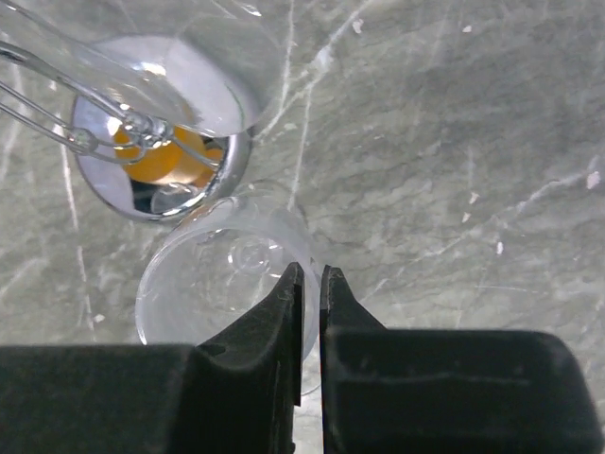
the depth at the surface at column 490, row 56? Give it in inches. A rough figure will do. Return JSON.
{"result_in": 11}
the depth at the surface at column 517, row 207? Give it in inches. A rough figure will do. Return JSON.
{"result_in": 11}
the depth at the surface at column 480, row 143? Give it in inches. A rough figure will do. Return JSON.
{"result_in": 11}
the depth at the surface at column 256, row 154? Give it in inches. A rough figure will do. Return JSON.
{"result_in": 12}
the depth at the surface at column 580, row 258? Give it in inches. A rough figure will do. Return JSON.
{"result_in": 10}
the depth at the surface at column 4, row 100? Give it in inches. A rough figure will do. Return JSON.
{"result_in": 15}
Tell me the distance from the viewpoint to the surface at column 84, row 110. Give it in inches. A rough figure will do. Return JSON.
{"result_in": 13}
